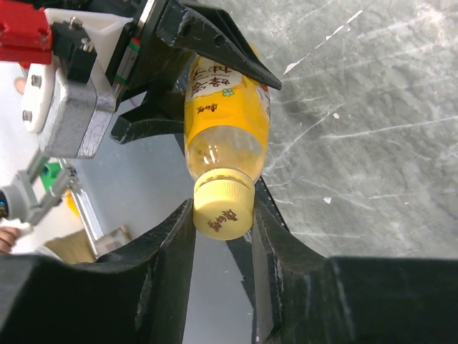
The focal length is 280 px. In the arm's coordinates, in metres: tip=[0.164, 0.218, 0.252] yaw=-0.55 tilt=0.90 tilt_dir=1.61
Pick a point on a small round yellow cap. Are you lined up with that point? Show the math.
Small round yellow cap: pixel (223, 190)
Where the gripper would land if lowered straight down: (224, 205)
Error right in the image ≈ 0.011 m
Error up in the image ≈ 0.013 m
Image right, in the arm's axes = (cos(yaw), sin(yaw)) = (cos(-0.55), sin(-0.55)) = (0.853, -0.523)
Image up, in the arm's axes = (-sin(yaw), cos(yaw)) = (0.523, 0.853)
Move = error right * image right + error up * image up = 0.011 * (0.853, -0.523) + 0.013 * (0.523, 0.853) = (0.016, 0.005) m
New position = tip + move = (0.164, 0.218) + (0.016, 0.005) = (0.180, 0.223) m
Distance to move = sqrt(0.016^2 + 0.005^2) = 0.017 m
Lined up (within 0.02 m)? 0.017 < 0.02, so yes
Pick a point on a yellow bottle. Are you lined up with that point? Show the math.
Yellow bottle: pixel (226, 104)
Where the gripper would land if lowered straight down: (224, 205)
Error right in the image ≈ -0.021 m
Error up in the image ≈ 0.055 m
Image right, in the arm's axes = (cos(yaw), sin(yaw)) = (cos(-0.55), sin(-0.55)) = (0.853, -0.523)
Image up, in the arm's axes = (-sin(yaw), cos(yaw)) = (0.523, 0.853)
Move = error right * image right + error up * image up = -0.021 * (0.853, -0.523) + 0.055 * (0.523, 0.853) = (0.011, 0.058) m
New position = tip + move = (0.164, 0.218) + (0.011, 0.058) = (0.175, 0.276) m
Distance to move = sqrt(0.011^2 + 0.058^2) = 0.059 m
Lined up (within 0.02 m)? 0.059 >= 0.02, so no
